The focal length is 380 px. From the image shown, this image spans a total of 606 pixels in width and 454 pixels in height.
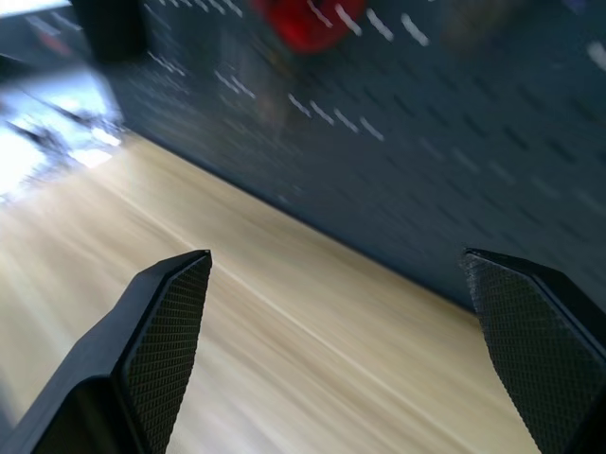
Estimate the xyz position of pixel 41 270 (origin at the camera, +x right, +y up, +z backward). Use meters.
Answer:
(-0.257, -0.042, -0.367)

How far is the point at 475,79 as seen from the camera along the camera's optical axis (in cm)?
19.8

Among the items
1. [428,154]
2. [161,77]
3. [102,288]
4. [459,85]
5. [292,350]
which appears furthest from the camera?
[161,77]

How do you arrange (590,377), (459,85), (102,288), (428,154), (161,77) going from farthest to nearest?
(161,77)
(102,288)
(428,154)
(459,85)
(590,377)

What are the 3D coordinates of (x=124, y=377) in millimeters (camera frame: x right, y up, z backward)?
(-28, -24, -59)

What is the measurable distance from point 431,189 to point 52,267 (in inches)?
14.21

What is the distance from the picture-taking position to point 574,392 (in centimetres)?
6.3

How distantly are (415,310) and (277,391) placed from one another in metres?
0.127

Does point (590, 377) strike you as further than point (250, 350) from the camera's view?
No

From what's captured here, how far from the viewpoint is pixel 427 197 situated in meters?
0.263

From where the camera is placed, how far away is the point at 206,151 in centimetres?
44.3

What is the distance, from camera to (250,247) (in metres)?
0.368

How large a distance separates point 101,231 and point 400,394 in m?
0.340

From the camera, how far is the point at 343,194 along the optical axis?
0.320 metres

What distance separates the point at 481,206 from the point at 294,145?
158 mm

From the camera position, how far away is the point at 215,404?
0.261 metres

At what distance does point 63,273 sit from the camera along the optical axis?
36.1cm

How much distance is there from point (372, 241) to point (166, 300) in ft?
0.897

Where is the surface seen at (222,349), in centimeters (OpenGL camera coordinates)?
(-6.0, -9.5, -29.1)

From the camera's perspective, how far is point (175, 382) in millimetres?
76

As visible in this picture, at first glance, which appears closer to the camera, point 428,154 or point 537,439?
point 537,439

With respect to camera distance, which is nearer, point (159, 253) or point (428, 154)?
point (428, 154)

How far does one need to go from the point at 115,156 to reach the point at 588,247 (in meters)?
0.534
